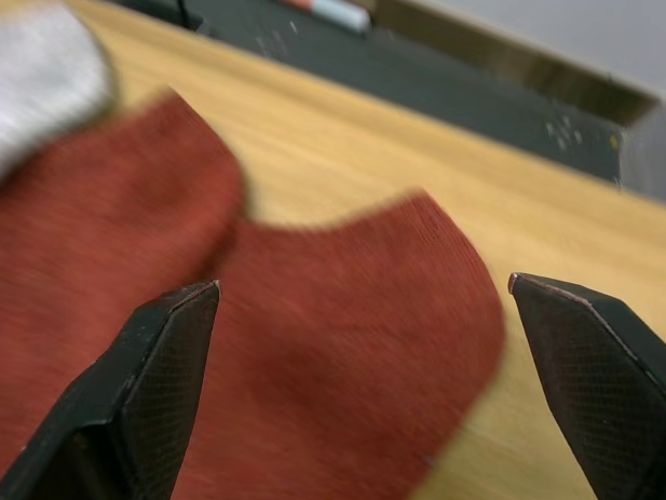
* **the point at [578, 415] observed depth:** 3.0 inches
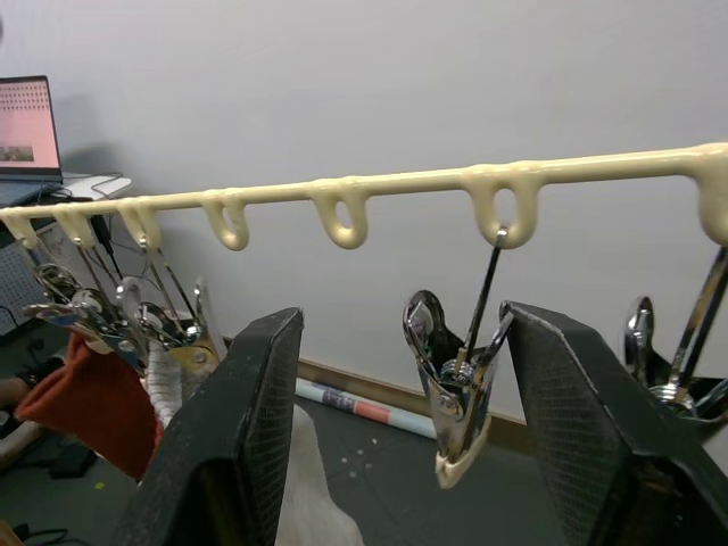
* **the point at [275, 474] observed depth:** 3.0 inches
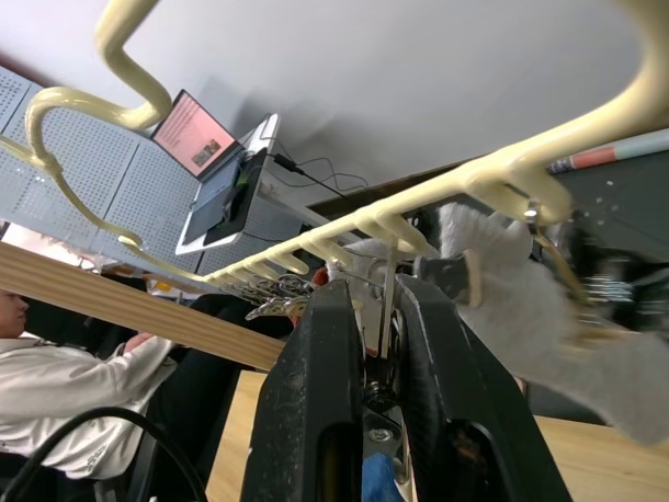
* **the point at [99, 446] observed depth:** 40.3 inches
